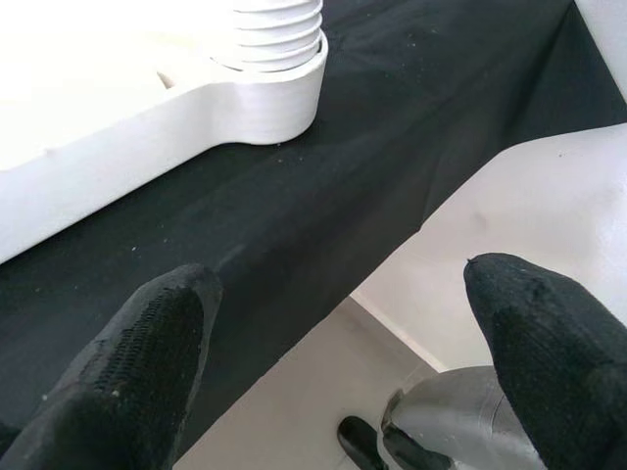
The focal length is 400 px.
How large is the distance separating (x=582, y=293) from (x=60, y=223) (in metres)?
0.187

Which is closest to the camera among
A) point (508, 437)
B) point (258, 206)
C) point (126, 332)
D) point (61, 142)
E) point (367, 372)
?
point (126, 332)

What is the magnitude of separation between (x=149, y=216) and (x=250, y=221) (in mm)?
46

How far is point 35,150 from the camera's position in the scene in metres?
0.144

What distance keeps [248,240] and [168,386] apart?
114mm

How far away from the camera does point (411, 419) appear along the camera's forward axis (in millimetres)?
467

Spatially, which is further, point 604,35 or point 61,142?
point 604,35

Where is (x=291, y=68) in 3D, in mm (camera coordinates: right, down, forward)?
(-13, -75, 180)

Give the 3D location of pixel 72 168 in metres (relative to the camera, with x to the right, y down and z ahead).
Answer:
(-0.098, -0.026, 0.157)

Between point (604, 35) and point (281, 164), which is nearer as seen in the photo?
point (281, 164)

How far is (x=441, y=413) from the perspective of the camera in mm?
412

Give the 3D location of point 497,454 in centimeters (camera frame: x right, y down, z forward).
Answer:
(15.2, 18.9, 34.4)

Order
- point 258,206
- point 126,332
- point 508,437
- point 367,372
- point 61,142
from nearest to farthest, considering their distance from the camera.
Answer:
point 126,332 < point 61,142 < point 258,206 < point 508,437 < point 367,372

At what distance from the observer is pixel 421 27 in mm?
293

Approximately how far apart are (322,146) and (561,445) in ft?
0.588

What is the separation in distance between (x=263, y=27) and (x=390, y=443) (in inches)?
20.70

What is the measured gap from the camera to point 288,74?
0.182 meters

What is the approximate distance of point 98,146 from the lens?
0.521 ft

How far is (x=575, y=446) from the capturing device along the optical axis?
6.4 centimetres

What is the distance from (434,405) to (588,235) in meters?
0.275

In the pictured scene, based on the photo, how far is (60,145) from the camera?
0.146 metres

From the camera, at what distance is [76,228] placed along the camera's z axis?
0.582 ft

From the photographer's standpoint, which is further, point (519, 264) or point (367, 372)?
point (367, 372)
